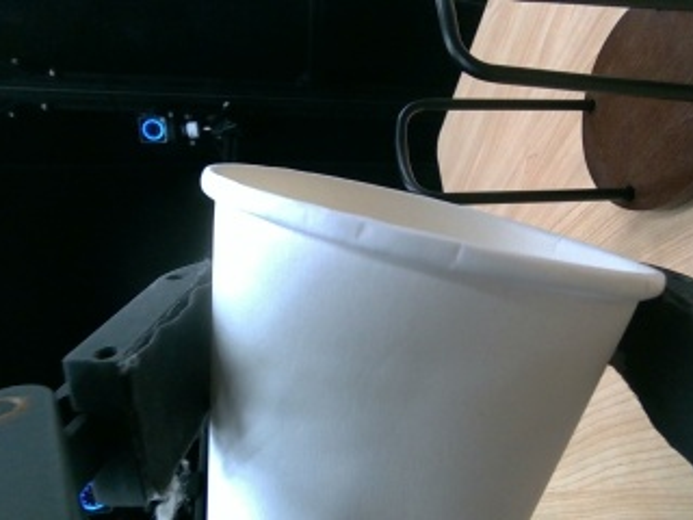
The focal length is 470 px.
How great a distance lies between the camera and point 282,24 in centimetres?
125.7

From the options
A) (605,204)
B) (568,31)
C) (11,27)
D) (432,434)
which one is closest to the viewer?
(432,434)

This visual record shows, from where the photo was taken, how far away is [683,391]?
0.068 meters

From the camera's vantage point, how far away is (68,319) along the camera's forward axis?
5.078 feet

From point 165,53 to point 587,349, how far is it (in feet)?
4.800

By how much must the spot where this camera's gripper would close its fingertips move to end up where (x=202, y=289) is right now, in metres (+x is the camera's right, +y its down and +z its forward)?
(-0.043, -0.003, -0.022)

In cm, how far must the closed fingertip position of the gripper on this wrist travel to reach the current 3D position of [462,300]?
6.0

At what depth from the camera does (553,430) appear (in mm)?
73

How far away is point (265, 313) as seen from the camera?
74mm

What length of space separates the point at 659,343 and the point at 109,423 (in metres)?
0.085

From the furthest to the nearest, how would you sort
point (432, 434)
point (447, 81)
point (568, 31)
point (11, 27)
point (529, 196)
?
point (447, 81)
point (11, 27)
point (568, 31)
point (529, 196)
point (432, 434)

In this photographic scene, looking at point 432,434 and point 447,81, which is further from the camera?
point 447,81

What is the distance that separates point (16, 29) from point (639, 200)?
1.481 meters

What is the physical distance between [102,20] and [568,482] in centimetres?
139.9

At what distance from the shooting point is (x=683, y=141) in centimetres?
20.0

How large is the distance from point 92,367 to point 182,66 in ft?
4.755

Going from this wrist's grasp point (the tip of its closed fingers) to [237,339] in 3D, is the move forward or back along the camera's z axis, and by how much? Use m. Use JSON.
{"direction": "back", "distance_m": 0.030}

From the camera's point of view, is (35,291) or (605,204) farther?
(35,291)

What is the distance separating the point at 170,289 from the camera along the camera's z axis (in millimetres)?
88

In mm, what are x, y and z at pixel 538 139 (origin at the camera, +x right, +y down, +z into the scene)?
(148, -93, 353)

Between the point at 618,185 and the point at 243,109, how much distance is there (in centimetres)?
127.8

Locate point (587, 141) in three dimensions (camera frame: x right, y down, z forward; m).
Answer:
(0.144, -0.070, 0.269)

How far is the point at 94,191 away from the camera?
140.3cm

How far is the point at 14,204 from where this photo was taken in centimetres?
138.2

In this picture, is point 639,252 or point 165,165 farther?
point 165,165

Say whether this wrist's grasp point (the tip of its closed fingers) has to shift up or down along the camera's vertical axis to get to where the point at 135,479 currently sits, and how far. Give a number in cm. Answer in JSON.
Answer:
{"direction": "down", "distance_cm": 2.4}

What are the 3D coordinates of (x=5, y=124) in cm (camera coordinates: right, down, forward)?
(-90.0, -35.9, 130.1)
